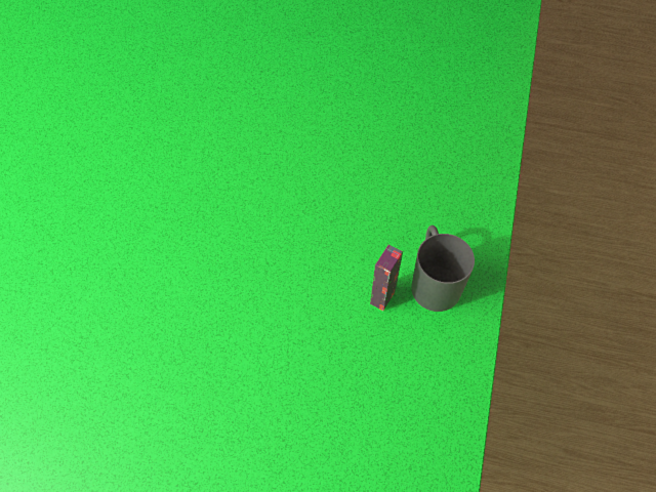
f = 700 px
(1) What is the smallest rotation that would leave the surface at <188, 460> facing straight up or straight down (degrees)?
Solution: 0°.
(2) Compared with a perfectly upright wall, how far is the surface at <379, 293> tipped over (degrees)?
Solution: 0°.
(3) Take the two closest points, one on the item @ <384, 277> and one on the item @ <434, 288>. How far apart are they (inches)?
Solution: 1 inch.
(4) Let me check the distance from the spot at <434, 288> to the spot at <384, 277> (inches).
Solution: 3 inches.
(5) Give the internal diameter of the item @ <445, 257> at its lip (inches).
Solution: 3 inches.
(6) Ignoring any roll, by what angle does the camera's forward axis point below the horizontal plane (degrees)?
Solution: 60°.
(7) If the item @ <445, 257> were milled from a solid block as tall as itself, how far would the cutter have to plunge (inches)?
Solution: 4 inches.
